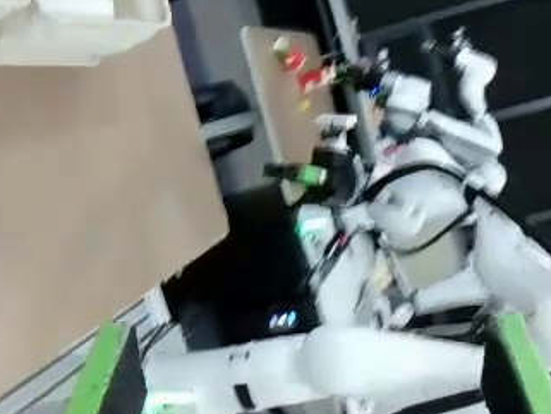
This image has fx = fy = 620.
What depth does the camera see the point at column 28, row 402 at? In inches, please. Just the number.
29.4
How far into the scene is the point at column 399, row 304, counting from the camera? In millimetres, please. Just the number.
2944
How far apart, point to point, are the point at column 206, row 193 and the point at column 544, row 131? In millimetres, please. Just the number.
3538
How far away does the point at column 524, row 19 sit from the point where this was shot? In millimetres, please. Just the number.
3819
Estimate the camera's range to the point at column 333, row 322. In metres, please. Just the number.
2.102
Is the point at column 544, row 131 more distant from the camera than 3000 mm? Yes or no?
Yes.
